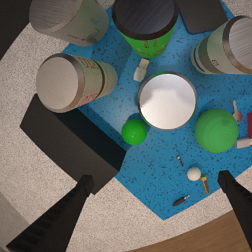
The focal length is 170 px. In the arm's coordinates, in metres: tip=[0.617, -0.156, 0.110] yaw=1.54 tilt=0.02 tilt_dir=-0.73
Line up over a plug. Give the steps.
Plug: at (141, 70)
Spot straight below the gripper: (155, 126)
Offset right in the image ≈ -0.019 m
Offset up in the image ≈ 0.089 m
Image right, in the arm's axes = (cos(yaw), sin(yaw)) = (cos(1.54), sin(1.54)) = (0.031, 1.000)
Image up, in the arm's axes = (-sin(yaw), cos(yaw)) = (-1.000, 0.031)
Move = offset right × image right + offset up × image up = -0.019 × (0.031, 1.000) + 0.089 × (-1.000, 0.031) = (-0.090, -0.016) m
New position = tip + move = (0.617, -0.156) + (-0.090, -0.016) = (0.527, -0.172) m
Length of the move = √((-0.090)² + (-0.016)²) = 0.091 m
Lined up before moving (within 0.02 m)? 0.091 ≥ 0.02, so no
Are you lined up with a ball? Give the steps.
Ball: at (134, 132)
Spot straight below the gripper: (155, 126)
Offset right in the image ≈ -0.030 m
Offset up in the image ≈ 0.005 m (as if seen from straight overhead; perspective puts the point's pixel below the landing spot)
Image right, in the arm's axes = (cos(yaw), sin(yaw)) = (cos(1.54), sin(1.54)) = (0.031, 1.000)
Image up, in the arm's axes = (-sin(yaw), cos(yaw)) = (-1.000, 0.031)
Move = offset right × image right + offset up × image up = -0.030 × (0.031, 1.000) + 0.005 × (-1.000, 0.031) = (-0.006, -0.030) m
New position = tip + move = (0.617, -0.156) + (-0.006, -0.030) = (0.611, -0.186) m
Length of the move = √((-0.006)² + (-0.030)²) = 0.031 m
Lined up (within 0.02 m)? 0.031 ≥ 0.02, so no
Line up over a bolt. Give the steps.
Bolt: at (180, 161)
Spot straight below the gripper: (155, 126)
Offset right in the image ≈ 0.042 m
Offset up in the image ≈ -0.064 m
Image right, in the arm's axes = (cos(yaw), sin(yaw)) = (cos(1.54), sin(1.54)) = (0.031, 1.000)
Image up, in the arm's axes = (-sin(yaw), cos(yaw)) = (-1.000, 0.031)
Move = offset right × image right + offset up × image up = 0.042 × (0.031, 1.000) + (-0.064) × (-1.000, 0.031) = (0.065, 0.040) m
New position = tip + move = (0.617, -0.156) + (0.065, 0.040) = (0.682, -0.116) m
Length of the move = √(0.065² + 0.040²) = 0.076 m
Lined up before moving (within 0.02 m)? 0.076 ≥ 0.02, so no
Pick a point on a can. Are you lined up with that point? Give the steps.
Can: at (167, 100)
Spot straight below the gripper: (155, 126)
Offset right in the image ≈ 0.018 m
Offset up in the image ≈ 0.047 m
Image right, in the arm's axes = (cos(yaw), sin(yaw)) = (cos(1.54), sin(1.54)) = (0.031, 1.000)
Image up, in the arm's axes = (-sin(yaw), cos(yaw)) = (-1.000, 0.031)
Move = offset right × image right + offset up × image up = 0.018 × (0.031, 1.000) + 0.047 × (-1.000, 0.031) = (-0.046, 0.019) m
New position = tip + move = (0.617, -0.156) + (-0.046, 0.019) = (0.571, -0.137) m
Length of the move = √((-0.046)² + 0.019²) = 0.050 m
Lined up (within 0.02 m)? 0.050 ≥ 0.02, so no
